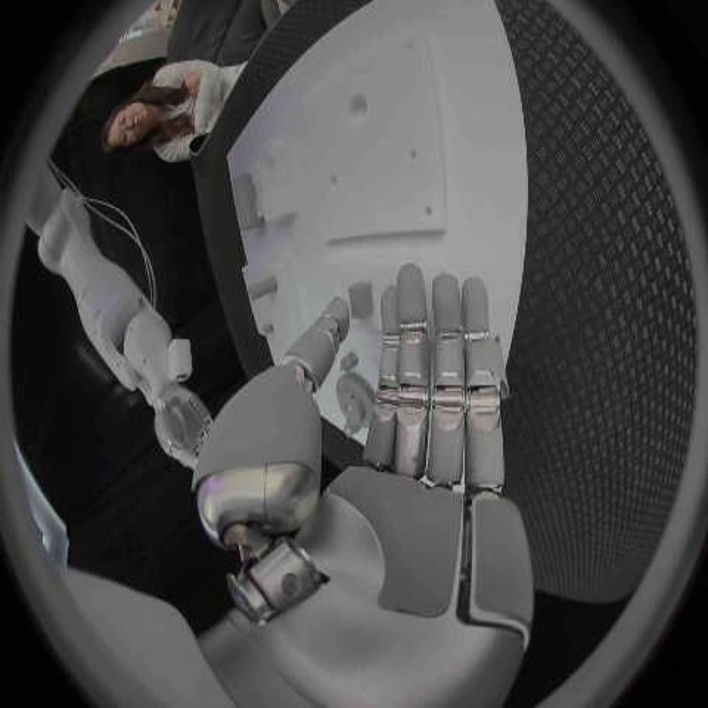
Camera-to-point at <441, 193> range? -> I'd estimate 100 millimetres.
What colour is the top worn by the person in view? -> White or off-white.
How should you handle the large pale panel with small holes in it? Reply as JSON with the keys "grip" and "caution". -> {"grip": "Hold it firmly by an edge, with the fingers on one side and the thumb on the other.", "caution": "Move it slowly, and avoid scraping its surface or knocking the raised parts on it."}
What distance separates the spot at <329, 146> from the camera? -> The spot at <329, 146> sits about 129 millimetres away.
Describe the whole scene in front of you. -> A grey mechanical hand with metallic joints reaches towards a large pale panel that has raised parts and small holes, next to a dark textured mesh surface. To the left is a pale robotic arm against a black background, with thin cables running beside it. A person with long hair is visible near the top left, and the view is framed by a dark, rounded border.
